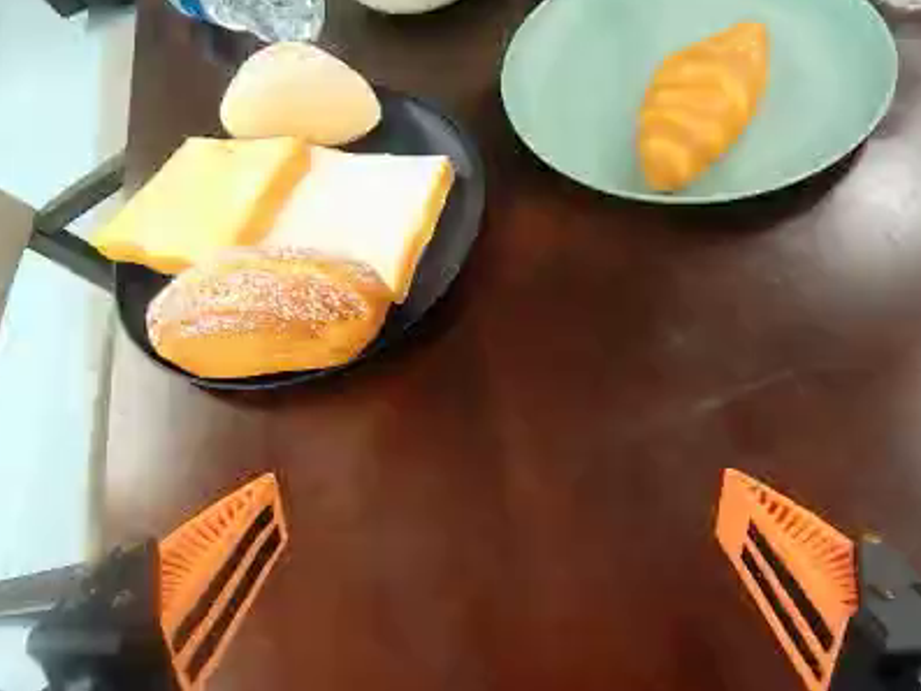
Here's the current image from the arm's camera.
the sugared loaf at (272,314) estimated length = 123 mm
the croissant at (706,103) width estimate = 65 mm
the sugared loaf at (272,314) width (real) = 64 mm
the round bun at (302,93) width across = 67 mm
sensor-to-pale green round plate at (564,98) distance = 391 mm
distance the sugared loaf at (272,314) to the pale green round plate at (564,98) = 258 mm
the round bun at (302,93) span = 99 mm
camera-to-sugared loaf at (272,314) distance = 271 mm
